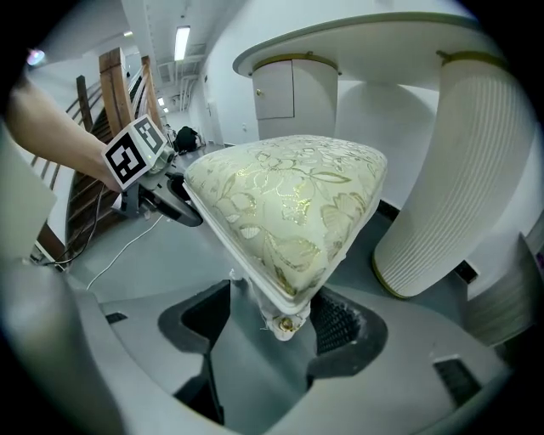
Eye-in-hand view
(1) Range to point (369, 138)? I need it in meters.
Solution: Around 0.577 m
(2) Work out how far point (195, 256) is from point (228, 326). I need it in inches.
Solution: Around 13.3 in
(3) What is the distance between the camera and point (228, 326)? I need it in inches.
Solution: Around 12.5 in
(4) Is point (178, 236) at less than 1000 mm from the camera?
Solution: Yes
